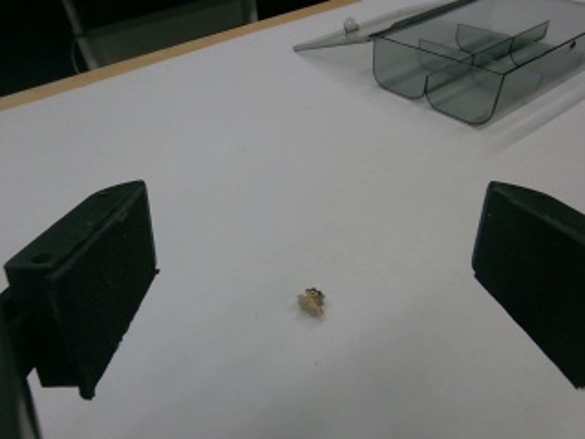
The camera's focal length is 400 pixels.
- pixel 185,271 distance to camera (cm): 22.5
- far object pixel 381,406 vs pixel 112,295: pixel 381,406
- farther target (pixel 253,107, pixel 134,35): pixel 134,35
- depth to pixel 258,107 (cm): 36.9
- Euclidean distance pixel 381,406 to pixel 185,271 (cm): 12.5
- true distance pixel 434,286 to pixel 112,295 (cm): 16.7
